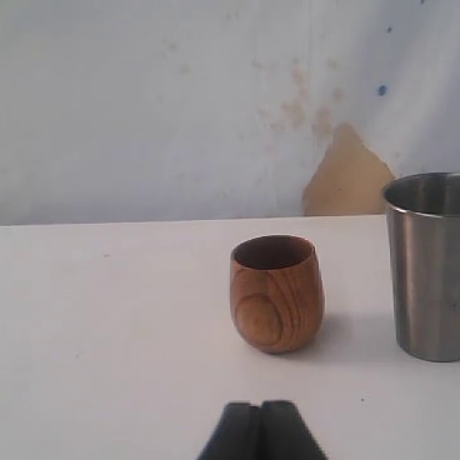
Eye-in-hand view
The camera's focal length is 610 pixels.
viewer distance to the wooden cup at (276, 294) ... 17.5 inches
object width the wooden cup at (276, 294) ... 2.8 inches
